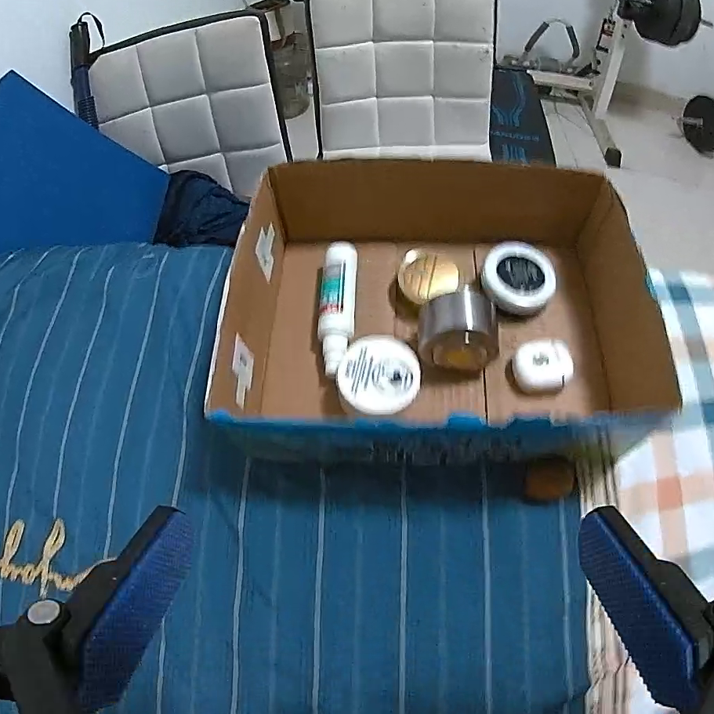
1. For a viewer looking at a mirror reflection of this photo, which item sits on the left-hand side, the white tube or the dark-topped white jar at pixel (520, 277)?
the dark-topped white jar
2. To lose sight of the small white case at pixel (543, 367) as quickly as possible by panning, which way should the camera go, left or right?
left
